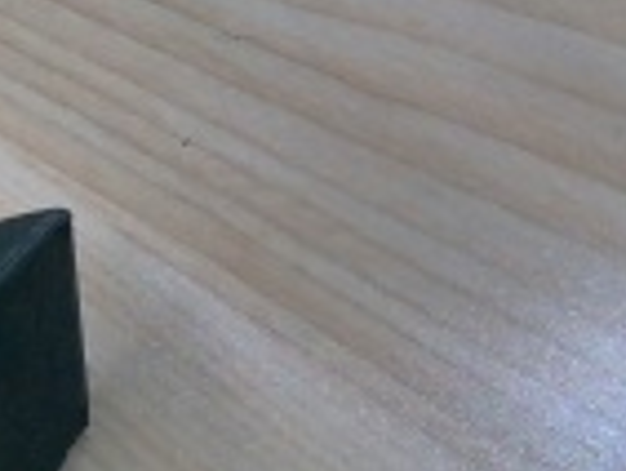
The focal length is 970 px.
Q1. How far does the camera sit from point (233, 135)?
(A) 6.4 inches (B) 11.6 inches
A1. A

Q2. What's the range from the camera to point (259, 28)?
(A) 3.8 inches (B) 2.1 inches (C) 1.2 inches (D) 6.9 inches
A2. D

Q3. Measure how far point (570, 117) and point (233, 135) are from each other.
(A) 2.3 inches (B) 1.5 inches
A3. A

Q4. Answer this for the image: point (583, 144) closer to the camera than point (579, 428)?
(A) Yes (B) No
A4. B

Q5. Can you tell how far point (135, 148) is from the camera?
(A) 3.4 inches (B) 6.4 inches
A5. B

